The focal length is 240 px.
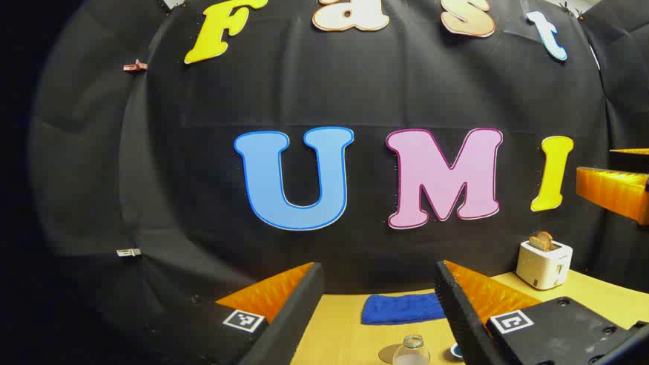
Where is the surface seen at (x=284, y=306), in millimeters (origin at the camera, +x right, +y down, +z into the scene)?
(-24, 69, 103)

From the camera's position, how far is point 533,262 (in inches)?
21.09

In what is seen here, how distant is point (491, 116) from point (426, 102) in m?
0.214

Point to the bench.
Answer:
[345,360]

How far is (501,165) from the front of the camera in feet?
1.899

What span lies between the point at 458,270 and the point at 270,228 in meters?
0.640

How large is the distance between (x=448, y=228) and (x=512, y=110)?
0.466m

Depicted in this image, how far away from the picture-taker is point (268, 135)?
2.113ft

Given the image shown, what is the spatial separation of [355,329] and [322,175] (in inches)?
20.85

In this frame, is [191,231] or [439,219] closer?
[439,219]

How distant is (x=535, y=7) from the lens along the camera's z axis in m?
0.397

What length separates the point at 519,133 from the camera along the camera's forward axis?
1.793 ft

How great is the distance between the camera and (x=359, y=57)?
0.587 m

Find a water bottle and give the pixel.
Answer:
(411, 363)

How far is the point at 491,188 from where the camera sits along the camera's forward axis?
59.5cm

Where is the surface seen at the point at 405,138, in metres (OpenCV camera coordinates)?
(0.213, -0.133, 0.604)

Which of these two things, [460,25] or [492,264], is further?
[492,264]

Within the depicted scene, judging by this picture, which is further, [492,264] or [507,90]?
[492,264]

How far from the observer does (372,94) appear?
60.1cm
